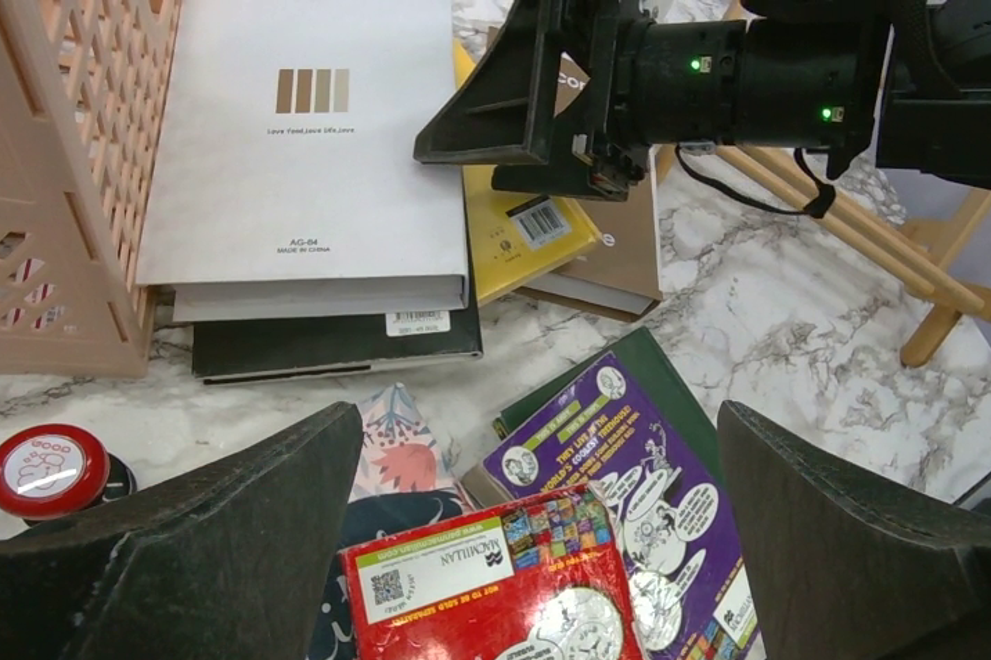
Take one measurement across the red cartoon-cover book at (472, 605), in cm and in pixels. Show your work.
Actual size ~ 12.7 cm
Endpoints: (356, 632), (624, 571)
Size in pixels = sqrt((624 - 356)**2 + (632 - 571)**2) = 275 px
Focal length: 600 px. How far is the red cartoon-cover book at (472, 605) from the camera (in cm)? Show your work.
Distance = focal length * actual size / size in pixels = 600 * 12.7 / 275 = 27.7 cm
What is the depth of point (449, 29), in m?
0.36
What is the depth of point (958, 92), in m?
0.22
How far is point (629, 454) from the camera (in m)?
0.39
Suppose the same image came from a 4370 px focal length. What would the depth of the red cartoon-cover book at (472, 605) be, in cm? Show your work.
Distance = focal length * actual size / size in pixels = 4370 * 12.7 / 275 = 201.8 cm
